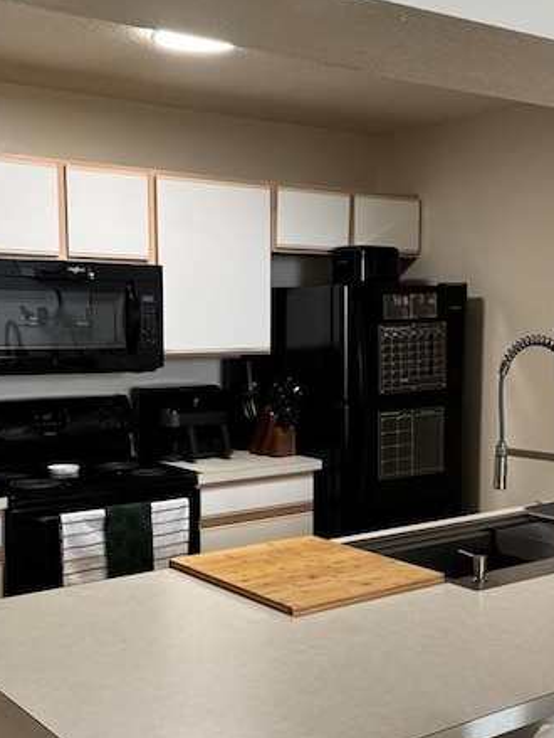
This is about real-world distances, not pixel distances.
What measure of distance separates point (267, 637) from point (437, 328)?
271 cm

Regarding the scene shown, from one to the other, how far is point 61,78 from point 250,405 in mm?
1571

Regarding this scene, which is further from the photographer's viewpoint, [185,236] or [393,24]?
[185,236]

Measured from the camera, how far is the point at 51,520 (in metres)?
3.43

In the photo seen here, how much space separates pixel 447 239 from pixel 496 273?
1.16 feet

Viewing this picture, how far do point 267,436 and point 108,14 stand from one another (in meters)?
2.69

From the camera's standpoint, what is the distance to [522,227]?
435 centimetres

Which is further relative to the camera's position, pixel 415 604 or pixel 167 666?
pixel 415 604

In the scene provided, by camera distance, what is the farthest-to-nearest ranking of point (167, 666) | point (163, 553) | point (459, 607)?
point (163, 553)
point (459, 607)
point (167, 666)

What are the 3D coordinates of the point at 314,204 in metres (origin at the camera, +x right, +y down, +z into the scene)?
(0.17, -0.72, 4.43)

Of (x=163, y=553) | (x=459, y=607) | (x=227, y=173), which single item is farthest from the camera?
(x=227, y=173)

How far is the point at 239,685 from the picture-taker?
160 centimetres

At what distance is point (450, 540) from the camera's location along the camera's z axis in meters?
2.57

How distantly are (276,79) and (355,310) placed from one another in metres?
0.96

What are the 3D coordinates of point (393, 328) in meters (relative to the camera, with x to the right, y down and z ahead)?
(0.49, -0.17, 4.23)

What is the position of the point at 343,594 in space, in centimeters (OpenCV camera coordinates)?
(14, 47, 205)

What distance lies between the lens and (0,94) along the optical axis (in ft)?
12.9

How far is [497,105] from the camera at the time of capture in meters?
4.36

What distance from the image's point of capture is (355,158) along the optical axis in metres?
5.03

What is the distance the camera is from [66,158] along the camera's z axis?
4.12 meters

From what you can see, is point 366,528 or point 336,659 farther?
point 366,528

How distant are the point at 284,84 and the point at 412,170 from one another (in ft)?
3.78

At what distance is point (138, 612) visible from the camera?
6.49 feet
